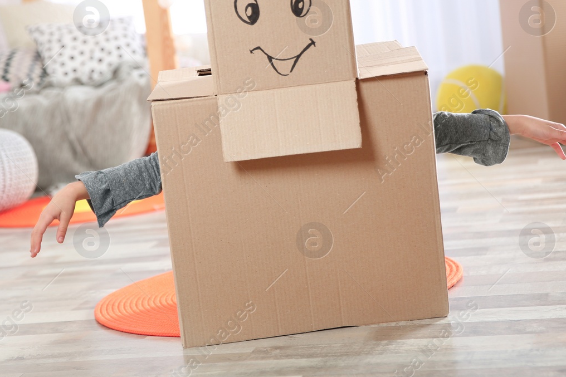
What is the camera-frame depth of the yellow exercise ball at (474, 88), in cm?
343.4
